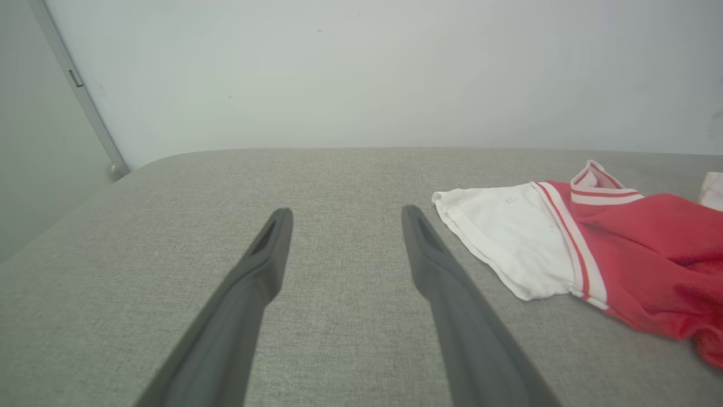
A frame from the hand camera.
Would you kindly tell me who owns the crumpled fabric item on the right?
The photo can't show that

Checking: how far is the pale strip @ (x=79, y=96) from my camera right now? (in mm)
From the viewpoint of this photo, the pale strip @ (x=79, y=96) is 575 mm away.

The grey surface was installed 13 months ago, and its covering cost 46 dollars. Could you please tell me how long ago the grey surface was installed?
The grey surface was installed 13 months ago.

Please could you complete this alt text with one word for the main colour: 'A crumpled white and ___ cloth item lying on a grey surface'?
Red

Distance of the garment @ (x=622, y=255) from the lens? (in mm)
The estimated depth of the garment @ (x=622, y=255) from the camera is 200 mm.

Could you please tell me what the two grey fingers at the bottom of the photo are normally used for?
Gripping and picking things up

